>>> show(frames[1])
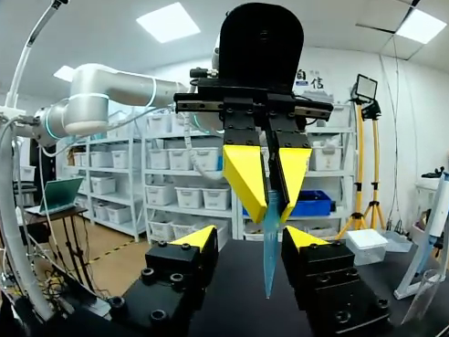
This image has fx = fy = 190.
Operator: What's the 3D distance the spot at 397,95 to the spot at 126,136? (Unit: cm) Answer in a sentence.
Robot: The spot at 397,95 and the spot at 126,136 sit about 378 cm from each other.
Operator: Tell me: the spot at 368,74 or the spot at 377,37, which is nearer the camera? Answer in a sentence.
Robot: Weighing the spot at 368,74 against the spot at 377,37 for camera distance, the nearer is the spot at 377,37.
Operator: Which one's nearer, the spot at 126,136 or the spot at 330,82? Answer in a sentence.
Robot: For the spot at 126,136 versus the spot at 330,82, closer to the camera is the spot at 330,82.
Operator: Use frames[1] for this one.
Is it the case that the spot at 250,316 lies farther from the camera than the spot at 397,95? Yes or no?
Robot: no
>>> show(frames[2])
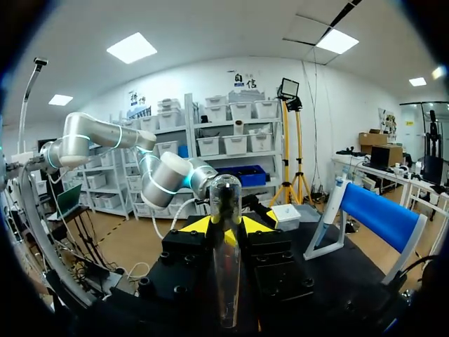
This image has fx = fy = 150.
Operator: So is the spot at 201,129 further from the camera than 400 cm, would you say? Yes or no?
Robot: no
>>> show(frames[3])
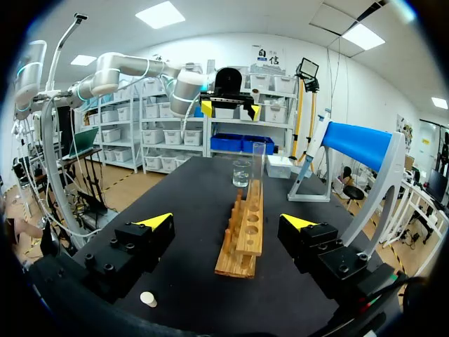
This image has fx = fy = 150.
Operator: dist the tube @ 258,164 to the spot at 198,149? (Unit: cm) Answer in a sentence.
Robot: The segment joining the tube @ 258,164 and the spot at 198,149 has a length of 194 cm.
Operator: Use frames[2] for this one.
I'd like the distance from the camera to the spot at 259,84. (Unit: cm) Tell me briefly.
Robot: The depth at the spot at 259,84 is 218 cm.
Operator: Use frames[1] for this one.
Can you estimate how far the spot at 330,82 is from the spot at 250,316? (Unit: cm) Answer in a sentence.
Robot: The 3D distance between the spot at 250,316 and the spot at 330,82 comes to 257 cm.
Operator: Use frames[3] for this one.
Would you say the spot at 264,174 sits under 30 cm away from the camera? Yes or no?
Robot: no
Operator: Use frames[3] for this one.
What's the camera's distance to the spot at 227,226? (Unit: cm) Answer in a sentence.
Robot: In camera coordinates, the spot at 227,226 has a depth of 33 cm.
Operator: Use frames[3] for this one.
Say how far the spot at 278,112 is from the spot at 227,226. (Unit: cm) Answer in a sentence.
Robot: In the real scene, the spot at 278,112 and the spot at 227,226 are separated by 176 cm, point to point.
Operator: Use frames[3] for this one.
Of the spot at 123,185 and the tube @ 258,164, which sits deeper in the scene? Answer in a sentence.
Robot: Ranking the spot at 123,185 and the tube @ 258,164 by depth, the farther comes out as the spot at 123,185.
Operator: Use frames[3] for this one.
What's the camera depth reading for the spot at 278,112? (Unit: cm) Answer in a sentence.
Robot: The spot at 278,112 appears at a camera distance of 174 cm.
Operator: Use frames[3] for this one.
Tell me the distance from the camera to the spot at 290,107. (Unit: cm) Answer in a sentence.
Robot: The distance from the camera to the spot at 290,107 comes out to 202 cm.
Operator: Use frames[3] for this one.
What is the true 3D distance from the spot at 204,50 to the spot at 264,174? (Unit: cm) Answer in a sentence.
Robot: The spot at 204,50 and the spot at 264,174 are 259 cm apart.
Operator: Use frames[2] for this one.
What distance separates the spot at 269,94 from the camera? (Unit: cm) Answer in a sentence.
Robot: Looking through the camera, the spot at 269,94 is about 221 cm away.
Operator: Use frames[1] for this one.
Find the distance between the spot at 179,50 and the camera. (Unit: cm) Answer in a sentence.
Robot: Looking through the camera, the spot at 179,50 is about 239 cm away.
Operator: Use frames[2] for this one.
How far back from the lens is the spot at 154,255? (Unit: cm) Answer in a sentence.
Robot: In camera coordinates, the spot at 154,255 has a depth of 130 cm.
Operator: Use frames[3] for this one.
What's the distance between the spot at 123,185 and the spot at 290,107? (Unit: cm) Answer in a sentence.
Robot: The vector from the spot at 123,185 to the spot at 290,107 has a length of 286 cm.
